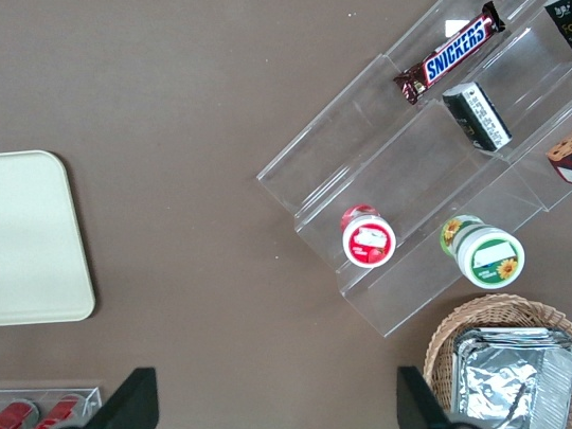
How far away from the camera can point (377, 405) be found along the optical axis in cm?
66.4

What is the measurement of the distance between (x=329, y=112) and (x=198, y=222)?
24.4cm

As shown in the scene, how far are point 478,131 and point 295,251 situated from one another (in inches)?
11.81

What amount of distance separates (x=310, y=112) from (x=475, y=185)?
0.24 metres

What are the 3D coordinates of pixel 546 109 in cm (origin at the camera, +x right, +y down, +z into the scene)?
(33.5, -13.5, 53.3)

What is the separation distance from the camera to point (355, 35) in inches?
21.36

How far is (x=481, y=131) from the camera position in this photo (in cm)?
42.4

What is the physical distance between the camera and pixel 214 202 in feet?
2.00

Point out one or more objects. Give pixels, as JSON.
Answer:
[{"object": "cream tray", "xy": [14, 240]}]

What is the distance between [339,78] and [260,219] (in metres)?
0.22

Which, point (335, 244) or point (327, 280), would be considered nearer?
point (335, 244)

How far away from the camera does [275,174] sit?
58.7 cm

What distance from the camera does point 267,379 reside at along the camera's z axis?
0.67 meters

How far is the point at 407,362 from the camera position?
64.4 cm

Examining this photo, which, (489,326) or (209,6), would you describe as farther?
(489,326)

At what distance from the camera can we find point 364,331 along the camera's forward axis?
2.098 feet

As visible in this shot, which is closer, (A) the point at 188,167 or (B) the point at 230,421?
(A) the point at 188,167

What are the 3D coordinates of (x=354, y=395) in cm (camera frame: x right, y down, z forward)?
(10.9, 29.1, 66.3)
